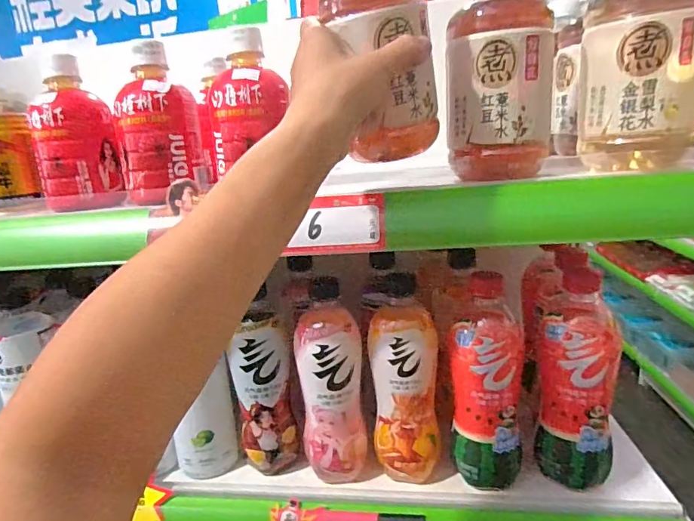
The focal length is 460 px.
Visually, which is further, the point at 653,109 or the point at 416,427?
the point at 416,427

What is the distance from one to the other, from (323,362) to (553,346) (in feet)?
0.688

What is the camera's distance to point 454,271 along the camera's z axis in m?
0.532

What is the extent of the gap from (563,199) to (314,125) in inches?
8.29

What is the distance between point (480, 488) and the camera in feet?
1.510

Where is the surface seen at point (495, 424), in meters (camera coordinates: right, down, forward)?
(0.137, 0.152, 0.440)

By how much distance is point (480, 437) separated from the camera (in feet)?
1.455

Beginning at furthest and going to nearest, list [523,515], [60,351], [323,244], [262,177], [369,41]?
[523,515] > [323,244] > [369,41] > [262,177] > [60,351]

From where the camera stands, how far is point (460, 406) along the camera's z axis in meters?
0.453

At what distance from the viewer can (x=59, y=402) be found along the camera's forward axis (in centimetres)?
19.3

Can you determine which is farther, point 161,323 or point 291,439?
point 291,439

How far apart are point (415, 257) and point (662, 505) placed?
1.043 ft

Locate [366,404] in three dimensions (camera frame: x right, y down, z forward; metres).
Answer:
(0.019, 0.150, 0.483)

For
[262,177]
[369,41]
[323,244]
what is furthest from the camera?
[323,244]

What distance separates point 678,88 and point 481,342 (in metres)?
0.232

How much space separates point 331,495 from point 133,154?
379 millimetres

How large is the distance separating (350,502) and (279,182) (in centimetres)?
35.2

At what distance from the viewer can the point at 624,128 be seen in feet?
1.125

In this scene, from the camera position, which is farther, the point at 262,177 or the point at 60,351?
the point at 262,177

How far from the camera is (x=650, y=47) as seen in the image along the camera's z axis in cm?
32.4

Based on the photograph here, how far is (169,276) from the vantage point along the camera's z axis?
214mm

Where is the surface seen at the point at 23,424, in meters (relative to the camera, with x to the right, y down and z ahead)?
(-0.137, 0.069, 0.185)

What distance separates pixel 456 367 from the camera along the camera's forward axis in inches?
17.52
